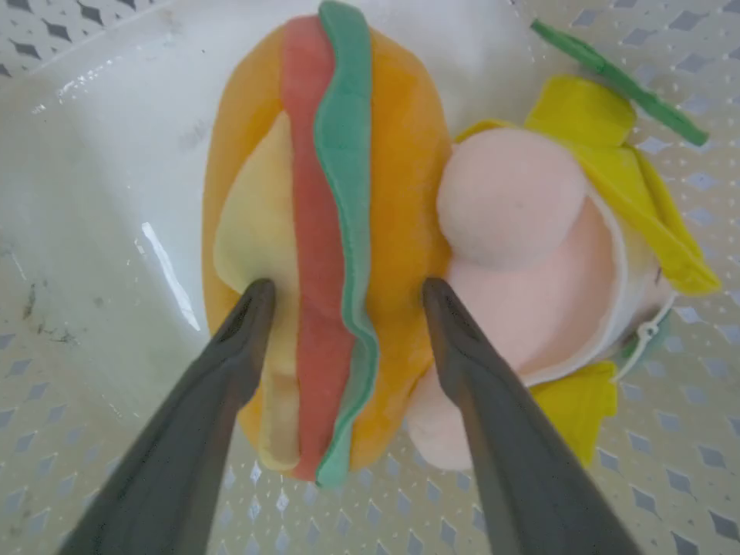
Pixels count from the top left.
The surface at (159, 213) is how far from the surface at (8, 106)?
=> 6.9 cm
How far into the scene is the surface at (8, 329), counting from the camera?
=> 14.3 cm
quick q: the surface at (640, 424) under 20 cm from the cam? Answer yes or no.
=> yes
